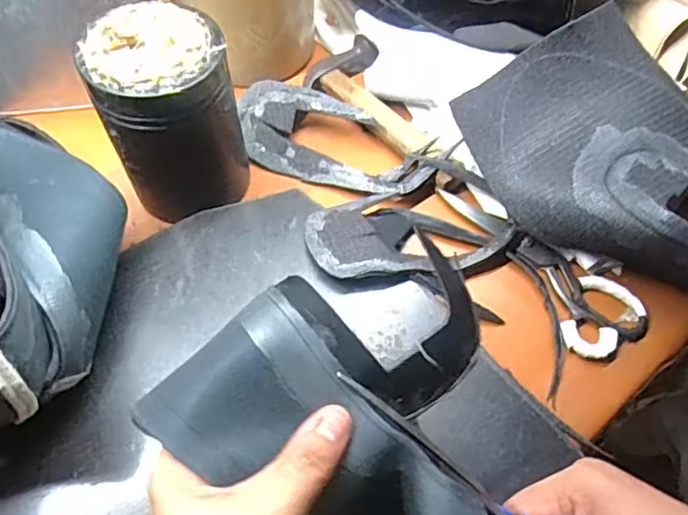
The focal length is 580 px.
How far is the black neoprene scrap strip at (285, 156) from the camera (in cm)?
51.5
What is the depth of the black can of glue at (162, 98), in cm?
42.9
